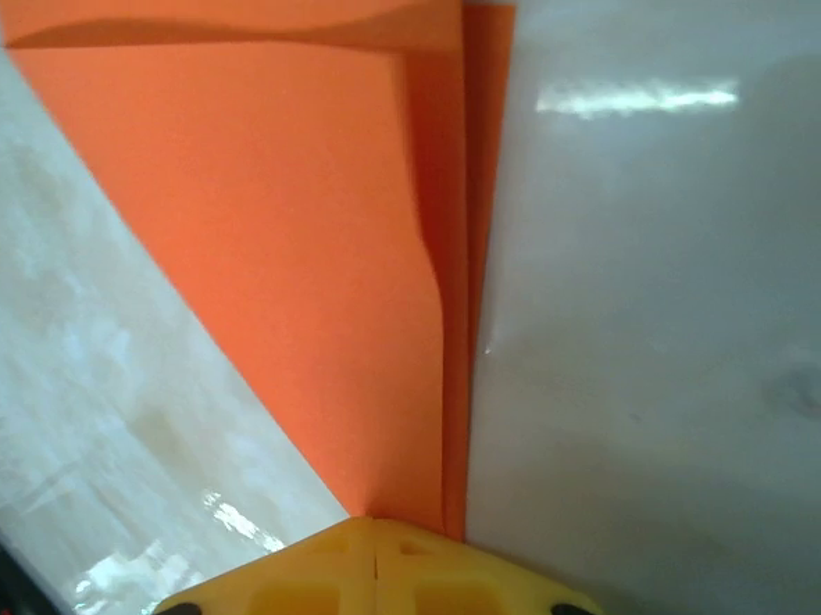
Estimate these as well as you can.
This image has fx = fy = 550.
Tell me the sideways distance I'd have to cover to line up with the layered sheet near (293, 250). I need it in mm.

Left 12 millimeters.

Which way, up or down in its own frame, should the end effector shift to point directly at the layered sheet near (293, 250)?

Up.

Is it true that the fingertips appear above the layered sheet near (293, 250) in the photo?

No.

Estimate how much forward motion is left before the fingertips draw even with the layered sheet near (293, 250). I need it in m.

Roughly 0.007 meters.

